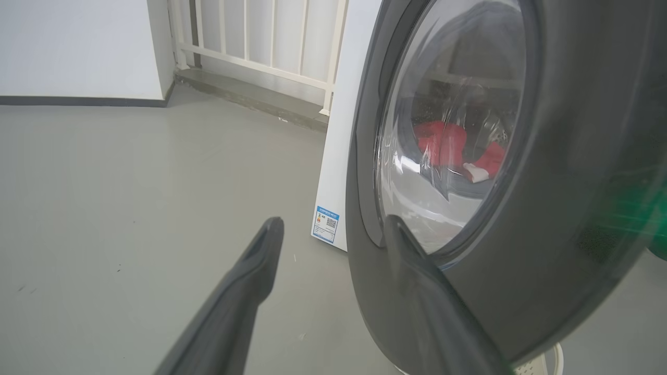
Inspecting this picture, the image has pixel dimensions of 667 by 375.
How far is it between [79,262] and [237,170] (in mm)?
568

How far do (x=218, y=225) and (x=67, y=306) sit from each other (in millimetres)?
372

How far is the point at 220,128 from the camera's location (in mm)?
1321

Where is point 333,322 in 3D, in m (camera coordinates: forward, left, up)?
(0.594, 0.000, -0.282)

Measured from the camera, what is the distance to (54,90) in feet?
3.928

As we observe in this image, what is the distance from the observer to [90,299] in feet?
1.756

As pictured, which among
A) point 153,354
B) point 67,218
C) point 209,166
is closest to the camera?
point 153,354

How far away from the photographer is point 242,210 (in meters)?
0.848

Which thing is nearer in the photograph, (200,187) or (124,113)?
(200,187)

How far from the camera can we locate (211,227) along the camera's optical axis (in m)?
0.766

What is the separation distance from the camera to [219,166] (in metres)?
1.031

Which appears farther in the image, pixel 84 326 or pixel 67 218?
pixel 67 218

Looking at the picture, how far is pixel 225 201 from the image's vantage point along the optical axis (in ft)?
2.853

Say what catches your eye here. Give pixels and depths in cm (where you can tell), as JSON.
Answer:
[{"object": "small blue label", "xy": [326, 224], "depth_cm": 72.2}, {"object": "clothes", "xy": [443, 146]}, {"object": "white railing", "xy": [272, 47], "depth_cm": 136.3}]

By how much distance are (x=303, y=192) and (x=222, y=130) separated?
652mm

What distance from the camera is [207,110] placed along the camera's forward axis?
1479 mm

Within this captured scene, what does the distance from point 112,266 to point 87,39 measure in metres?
1.271

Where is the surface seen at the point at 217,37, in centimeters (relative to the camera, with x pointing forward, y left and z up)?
(145.6, 68.4, 97.2)
